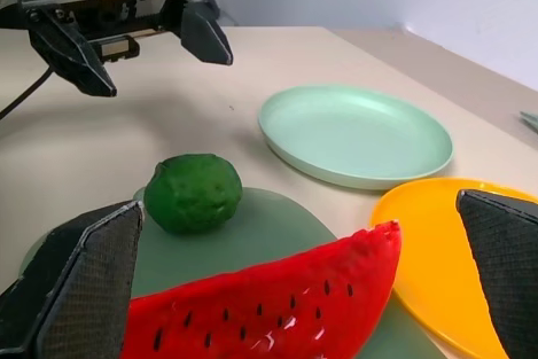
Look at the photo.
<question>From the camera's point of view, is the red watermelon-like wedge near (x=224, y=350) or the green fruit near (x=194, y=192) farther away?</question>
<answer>the green fruit</answer>
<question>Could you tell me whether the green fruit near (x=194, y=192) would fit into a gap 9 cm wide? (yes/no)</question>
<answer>yes</answer>
